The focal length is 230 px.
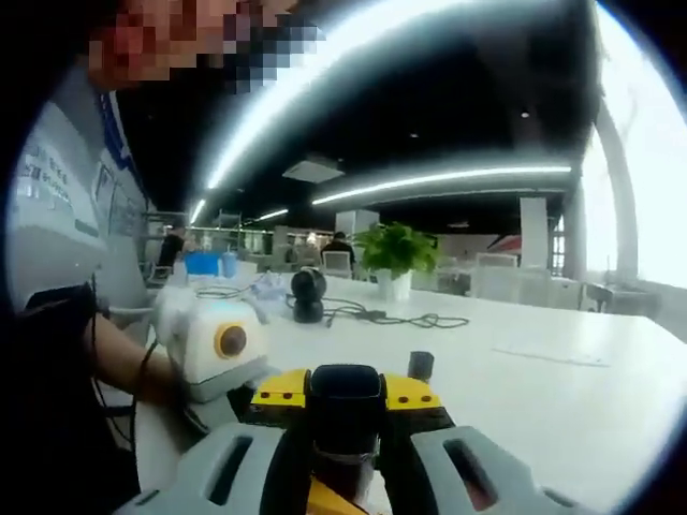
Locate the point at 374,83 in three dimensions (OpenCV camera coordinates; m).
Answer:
(0.214, -2.050, 1.915)

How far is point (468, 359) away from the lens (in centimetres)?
37.1

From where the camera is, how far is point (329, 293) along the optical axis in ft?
3.345

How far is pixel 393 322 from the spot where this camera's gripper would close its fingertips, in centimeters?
50.9

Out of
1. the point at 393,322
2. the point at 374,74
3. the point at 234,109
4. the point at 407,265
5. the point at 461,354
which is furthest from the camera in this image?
the point at 234,109

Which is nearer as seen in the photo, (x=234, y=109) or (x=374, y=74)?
(x=374, y=74)

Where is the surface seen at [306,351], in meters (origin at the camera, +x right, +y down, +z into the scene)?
(-0.091, 0.159, 0.403)

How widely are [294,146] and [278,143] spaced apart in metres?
0.289

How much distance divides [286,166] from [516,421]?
4.739 m

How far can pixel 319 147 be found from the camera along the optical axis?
344.7cm

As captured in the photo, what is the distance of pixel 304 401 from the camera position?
75 millimetres

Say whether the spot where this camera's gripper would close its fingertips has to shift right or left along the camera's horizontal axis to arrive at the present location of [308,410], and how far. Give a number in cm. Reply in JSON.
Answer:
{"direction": "left", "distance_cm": 3.0}

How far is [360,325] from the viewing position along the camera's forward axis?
0.587 meters

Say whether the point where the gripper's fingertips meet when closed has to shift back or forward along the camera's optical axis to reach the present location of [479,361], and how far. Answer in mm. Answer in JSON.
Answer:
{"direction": "forward", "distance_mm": 230}

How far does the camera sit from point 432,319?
64.9cm

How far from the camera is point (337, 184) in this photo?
484.4cm

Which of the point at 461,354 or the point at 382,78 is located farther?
the point at 382,78

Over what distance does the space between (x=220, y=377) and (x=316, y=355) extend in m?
0.281

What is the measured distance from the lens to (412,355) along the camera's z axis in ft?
0.754

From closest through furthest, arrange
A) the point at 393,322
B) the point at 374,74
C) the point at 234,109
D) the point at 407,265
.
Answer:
the point at 393,322, the point at 407,265, the point at 374,74, the point at 234,109

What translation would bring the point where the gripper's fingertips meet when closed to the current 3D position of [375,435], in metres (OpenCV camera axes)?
(-0.002, 0.019, -0.047)

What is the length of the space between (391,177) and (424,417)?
4.696 metres

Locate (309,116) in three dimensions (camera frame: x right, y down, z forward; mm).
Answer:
(-617, -2070, 2583)

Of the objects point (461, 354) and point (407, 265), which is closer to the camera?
point (461, 354)

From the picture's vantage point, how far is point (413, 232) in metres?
0.872

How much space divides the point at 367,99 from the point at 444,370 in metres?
2.913

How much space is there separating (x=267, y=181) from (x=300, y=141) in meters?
1.797
